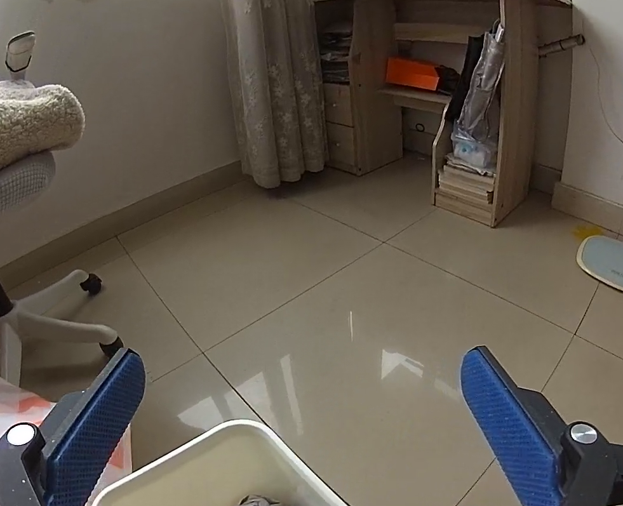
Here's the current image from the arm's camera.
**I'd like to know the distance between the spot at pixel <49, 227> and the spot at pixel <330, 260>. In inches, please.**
38.9 in

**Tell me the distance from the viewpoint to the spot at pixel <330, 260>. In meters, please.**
1.073 m

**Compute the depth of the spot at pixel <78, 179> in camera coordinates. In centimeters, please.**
118.0 cm

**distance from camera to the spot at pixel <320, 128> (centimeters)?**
141.8 cm

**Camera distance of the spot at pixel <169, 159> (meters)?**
1.375 m

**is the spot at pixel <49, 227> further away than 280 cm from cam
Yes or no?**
no

